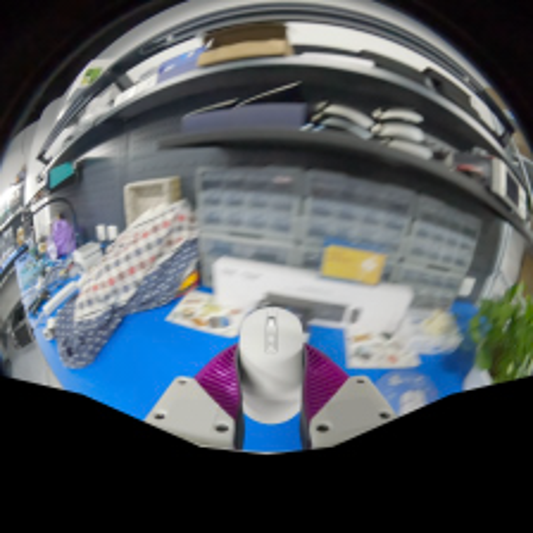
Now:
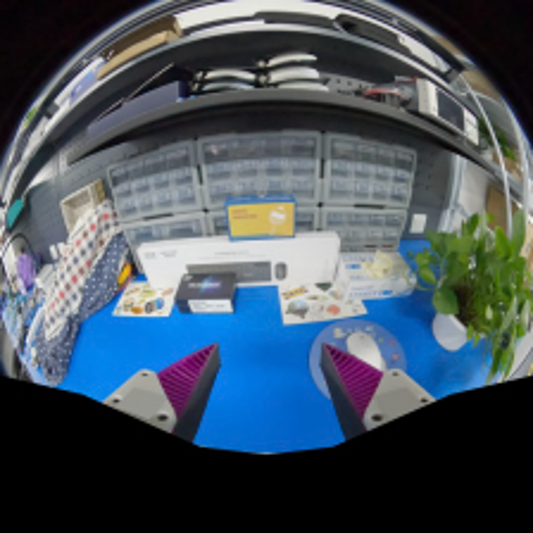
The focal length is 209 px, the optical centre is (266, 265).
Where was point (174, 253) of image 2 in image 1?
[258, 277]
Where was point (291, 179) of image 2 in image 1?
[382, 232]
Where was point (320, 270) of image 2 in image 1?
[387, 320]
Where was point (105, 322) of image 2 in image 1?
[156, 323]
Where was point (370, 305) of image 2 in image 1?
[422, 359]
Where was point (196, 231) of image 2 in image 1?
[281, 260]
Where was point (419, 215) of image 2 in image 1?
[470, 278]
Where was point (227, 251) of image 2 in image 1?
[312, 287]
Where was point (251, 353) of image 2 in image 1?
hidden
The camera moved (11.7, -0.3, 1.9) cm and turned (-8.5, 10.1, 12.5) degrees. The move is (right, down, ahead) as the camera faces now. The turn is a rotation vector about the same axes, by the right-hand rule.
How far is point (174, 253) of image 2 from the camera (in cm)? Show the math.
Match in image 1: (258, 277)
Lens distortion: too large to triangulate
Estimated depth ≈ 49.2 cm
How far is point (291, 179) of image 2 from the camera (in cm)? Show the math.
Match in image 1: (382, 232)
Lens distortion: too large to triangulate
Estimated depth ≈ 45.6 cm
